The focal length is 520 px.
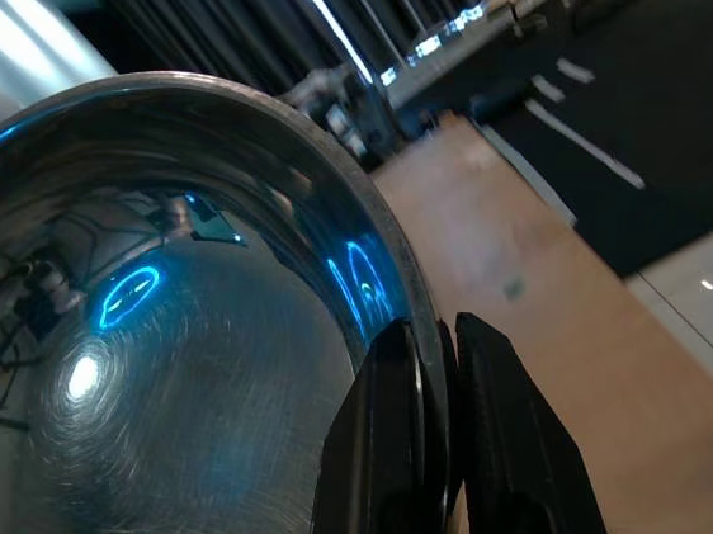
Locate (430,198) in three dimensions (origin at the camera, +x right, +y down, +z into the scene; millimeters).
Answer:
(65, -60, 453)

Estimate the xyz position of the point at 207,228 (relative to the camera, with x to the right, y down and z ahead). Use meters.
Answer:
(-0.040, -0.010, 0.141)

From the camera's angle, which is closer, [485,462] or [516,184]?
[485,462]

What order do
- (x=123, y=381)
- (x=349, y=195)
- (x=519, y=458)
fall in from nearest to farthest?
(x=519, y=458), (x=349, y=195), (x=123, y=381)

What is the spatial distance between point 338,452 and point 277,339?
0.06m

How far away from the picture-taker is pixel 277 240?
130 mm

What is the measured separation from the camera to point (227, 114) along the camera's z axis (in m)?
0.12

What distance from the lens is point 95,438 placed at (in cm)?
14.3

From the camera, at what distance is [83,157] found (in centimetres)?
14.3

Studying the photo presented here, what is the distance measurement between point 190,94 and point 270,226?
3.5 cm

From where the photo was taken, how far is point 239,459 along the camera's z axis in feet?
0.40

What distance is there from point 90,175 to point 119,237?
19 millimetres

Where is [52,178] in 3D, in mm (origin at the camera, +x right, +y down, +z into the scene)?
(-86, -25, 149)

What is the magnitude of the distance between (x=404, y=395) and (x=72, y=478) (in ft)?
0.38

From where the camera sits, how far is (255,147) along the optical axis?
0.12 meters

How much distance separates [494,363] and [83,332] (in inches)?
4.89

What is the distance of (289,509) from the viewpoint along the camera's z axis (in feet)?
0.39

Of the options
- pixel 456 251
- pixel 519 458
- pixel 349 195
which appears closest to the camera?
pixel 519 458

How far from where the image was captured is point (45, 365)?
158 mm

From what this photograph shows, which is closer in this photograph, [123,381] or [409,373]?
[409,373]

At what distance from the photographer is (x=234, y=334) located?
0.434 ft

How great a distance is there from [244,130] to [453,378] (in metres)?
0.07

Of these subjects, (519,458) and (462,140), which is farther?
(462,140)
